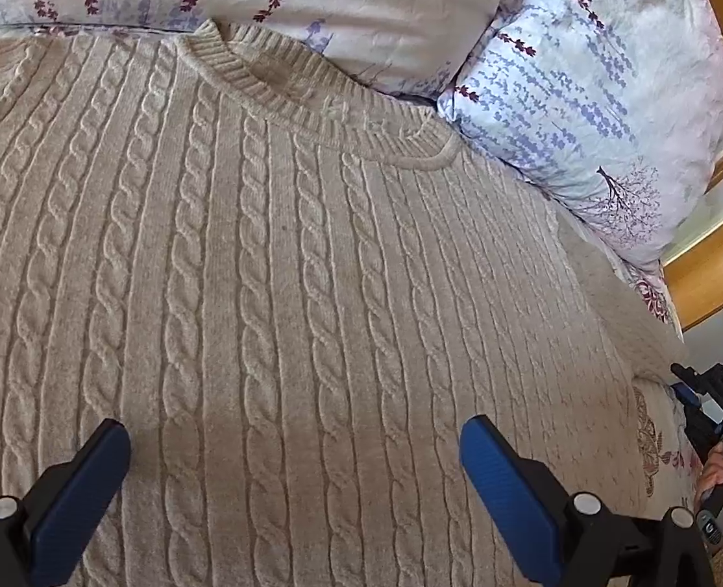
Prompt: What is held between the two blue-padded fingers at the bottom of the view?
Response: Nothing, they are open

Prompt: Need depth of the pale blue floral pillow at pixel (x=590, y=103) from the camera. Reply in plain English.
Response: The picture puts the pale blue floral pillow at pixel (x=590, y=103) at a depth of 28.8 cm.

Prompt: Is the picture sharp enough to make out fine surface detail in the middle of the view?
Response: Yes, the image is clear enough there to see the knitted texture.

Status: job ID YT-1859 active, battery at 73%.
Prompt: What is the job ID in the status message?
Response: The job ID is YT-1859.

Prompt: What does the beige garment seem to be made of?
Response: It seems to be made of knitted yarn, possibly wool or a similar fibre.

